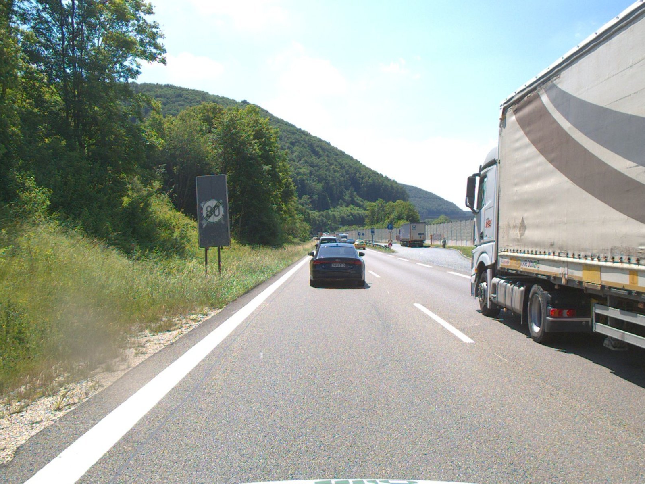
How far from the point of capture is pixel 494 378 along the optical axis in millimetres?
7285

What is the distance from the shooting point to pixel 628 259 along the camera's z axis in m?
7.20

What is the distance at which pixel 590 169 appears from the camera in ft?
27.1

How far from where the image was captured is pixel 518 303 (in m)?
11.3

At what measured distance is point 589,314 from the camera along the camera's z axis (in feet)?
28.7

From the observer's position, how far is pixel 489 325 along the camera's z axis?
1200 cm

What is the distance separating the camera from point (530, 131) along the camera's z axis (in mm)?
10673

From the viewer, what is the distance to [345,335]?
10513 millimetres

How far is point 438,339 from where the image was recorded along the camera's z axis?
10.2 m

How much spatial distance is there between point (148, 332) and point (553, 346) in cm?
661

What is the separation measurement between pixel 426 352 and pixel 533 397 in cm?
263

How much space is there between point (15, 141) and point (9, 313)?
1123cm

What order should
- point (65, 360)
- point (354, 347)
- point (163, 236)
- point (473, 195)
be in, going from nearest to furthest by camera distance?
point (65, 360) → point (354, 347) → point (473, 195) → point (163, 236)

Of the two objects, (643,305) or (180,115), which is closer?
(643,305)

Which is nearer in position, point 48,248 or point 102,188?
point 48,248

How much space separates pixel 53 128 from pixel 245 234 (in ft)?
127

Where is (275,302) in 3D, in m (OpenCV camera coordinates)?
(-1.15, 1.42, 16.11)

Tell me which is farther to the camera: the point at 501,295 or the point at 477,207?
the point at 477,207

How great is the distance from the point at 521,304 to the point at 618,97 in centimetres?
448

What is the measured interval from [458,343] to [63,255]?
36.5ft

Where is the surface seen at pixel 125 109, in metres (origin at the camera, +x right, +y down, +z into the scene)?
(-10.16, -6.49, 33.70)

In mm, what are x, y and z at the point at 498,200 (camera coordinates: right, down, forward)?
(3482, -775, 12808)

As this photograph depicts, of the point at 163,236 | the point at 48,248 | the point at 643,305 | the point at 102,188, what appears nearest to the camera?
the point at 643,305
